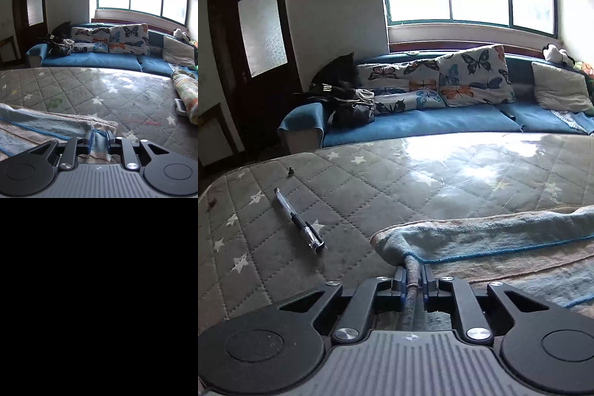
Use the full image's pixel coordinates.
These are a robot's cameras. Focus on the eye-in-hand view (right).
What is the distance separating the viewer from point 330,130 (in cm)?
129.6

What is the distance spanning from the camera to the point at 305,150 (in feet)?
4.005

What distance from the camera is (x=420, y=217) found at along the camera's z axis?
0.734 feet

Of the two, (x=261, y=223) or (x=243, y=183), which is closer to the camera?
(x=261, y=223)

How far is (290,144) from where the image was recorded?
1.217 metres

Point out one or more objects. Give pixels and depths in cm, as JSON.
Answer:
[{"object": "striped towel", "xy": [548, 253], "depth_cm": 15.2}, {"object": "quilted star-print mattress", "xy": [350, 188], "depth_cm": 27.8}]

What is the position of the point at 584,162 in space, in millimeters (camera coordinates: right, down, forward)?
(309, -64, 266)

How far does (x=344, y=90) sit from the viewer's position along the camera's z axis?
4.335 ft

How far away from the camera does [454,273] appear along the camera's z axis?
0.152 m

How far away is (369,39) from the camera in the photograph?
1589 mm

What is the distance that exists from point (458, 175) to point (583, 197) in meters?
0.173

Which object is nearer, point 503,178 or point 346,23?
point 503,178

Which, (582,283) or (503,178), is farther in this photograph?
(503,178)

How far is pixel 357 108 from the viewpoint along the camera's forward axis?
1280 millimetres

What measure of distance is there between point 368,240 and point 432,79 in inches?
64.80

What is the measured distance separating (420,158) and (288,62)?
7.359ft

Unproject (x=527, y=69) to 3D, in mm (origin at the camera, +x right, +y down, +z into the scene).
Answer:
(1125, -1162, 1468)

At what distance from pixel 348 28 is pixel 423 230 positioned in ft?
6.844
